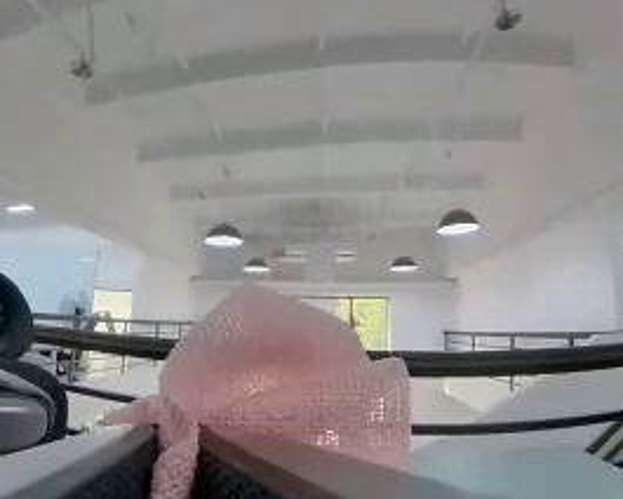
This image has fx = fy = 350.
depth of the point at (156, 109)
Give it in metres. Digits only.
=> 4.18
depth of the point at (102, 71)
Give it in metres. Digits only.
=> 3.35
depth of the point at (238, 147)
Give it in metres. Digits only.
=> 5.11
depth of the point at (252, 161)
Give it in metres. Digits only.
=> 5.61
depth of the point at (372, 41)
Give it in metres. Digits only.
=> 3.71
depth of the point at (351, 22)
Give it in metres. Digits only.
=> 3.39
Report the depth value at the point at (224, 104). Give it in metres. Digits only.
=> 4.40
